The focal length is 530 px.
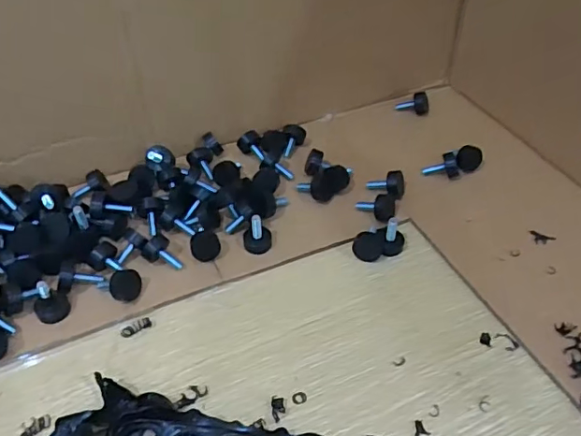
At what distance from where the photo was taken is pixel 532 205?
1.643 ft

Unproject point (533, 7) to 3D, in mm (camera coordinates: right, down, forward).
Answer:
(247, -214, 538)

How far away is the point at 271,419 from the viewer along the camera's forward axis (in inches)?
13.99

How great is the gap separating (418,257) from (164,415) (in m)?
0.243

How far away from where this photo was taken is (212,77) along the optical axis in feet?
1.730

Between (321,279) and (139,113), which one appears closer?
(321,279)

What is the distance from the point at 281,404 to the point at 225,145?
0.290 meters

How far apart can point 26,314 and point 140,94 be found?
22.2 cm

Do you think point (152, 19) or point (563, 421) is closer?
point (563, 421)

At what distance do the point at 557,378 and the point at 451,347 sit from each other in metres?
0.074

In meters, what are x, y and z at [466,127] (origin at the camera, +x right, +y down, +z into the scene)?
(0.193, -0.099, 0.581)

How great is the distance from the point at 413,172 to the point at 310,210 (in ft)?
0.383

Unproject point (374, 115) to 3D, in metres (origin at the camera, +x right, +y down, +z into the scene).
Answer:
(0.096, -0.116, 0.601)

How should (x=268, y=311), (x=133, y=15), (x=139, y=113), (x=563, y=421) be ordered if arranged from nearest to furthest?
(x=563, y=421)
(x=268, y=311)
(x=133, y=15)
(x=139, y=113)

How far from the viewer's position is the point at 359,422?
357 millimetres

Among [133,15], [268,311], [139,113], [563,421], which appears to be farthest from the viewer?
[139,113]

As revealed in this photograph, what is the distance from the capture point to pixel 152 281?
0.433 meters

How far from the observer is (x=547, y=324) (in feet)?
1.334

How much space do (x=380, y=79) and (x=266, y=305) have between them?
31.5cm

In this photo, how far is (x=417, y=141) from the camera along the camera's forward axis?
22.32 inches

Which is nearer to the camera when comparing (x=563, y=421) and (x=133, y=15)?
(x=563, y=421)

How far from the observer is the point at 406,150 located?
0.559 m

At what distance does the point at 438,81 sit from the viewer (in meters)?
0.629
